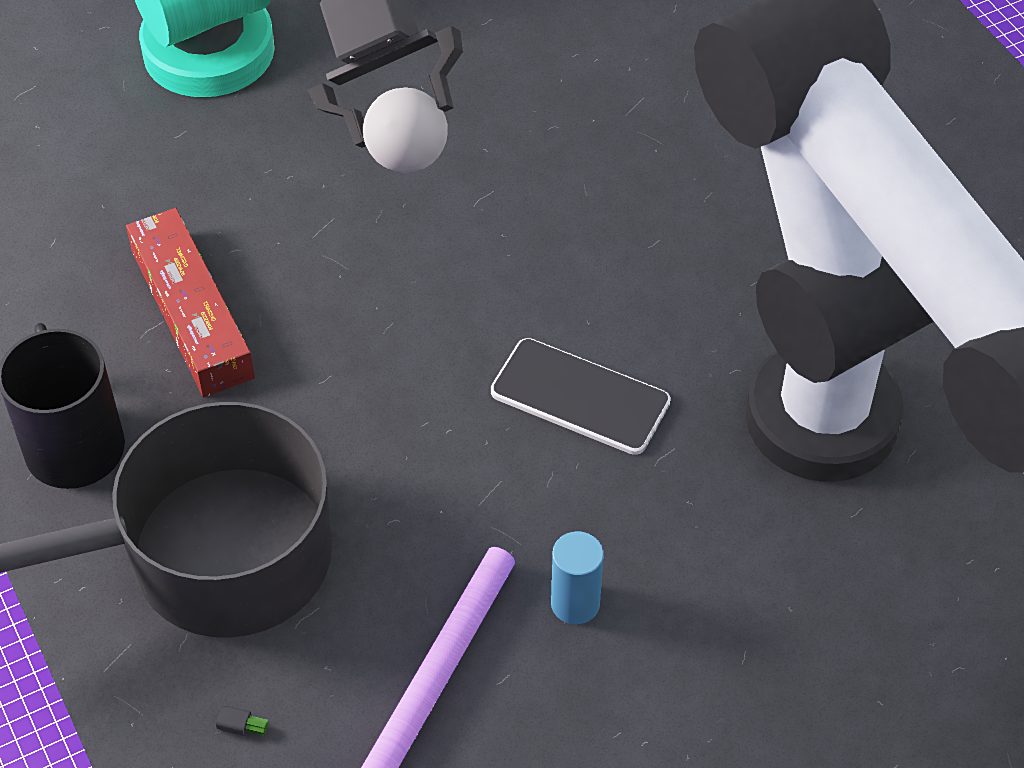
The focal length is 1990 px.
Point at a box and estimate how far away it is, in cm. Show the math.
Position in the image: (190, 302)
Edges: (163, 314), (217, 288)
Apparent size = √((217 − 163)² + (314 − 288)²) = 60 px
Real size ≈ 5.3 cm
Distance = focal length × real size / apparent size = 1990 × 5.3 / 60 = 175.8 cm
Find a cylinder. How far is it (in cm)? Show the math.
Position in the image: (576, 577)
Edges: (552, 576), (601, 579)
Apparent size = √((601 − 552)² + (579 − 576)²) = 49 px
Real size ≈ 3.9 cm
Distance = focal length × real size / apparent size = 1990 × 3.9 / 49 = 158.4 cm
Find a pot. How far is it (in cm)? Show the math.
Position in the image: (212, 520)
Edges: (149, 603), (212, 403)
Apparent size = √((212 − 149)² + (603 − 403)²) = 210 px
Real size ≈ 17.1 cm
Distance = focal length × real size / apparent size = 1990 × 17.1 / 210 = 162.0 cm
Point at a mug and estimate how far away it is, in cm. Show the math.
Position in the image: (70, 431)
Edges: (35, 325), (88, 484)
Apparent size = √((88 − 35)² + (484 − 325)²) = 168 px
Real size ≈ 14.2 cm
Distance = focal length × real size / apparent size = 1990 × 14.2 / 168 = 168.2 cm
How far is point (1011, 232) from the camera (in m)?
1.871
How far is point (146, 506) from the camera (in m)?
1.665
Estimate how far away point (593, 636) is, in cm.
161.3
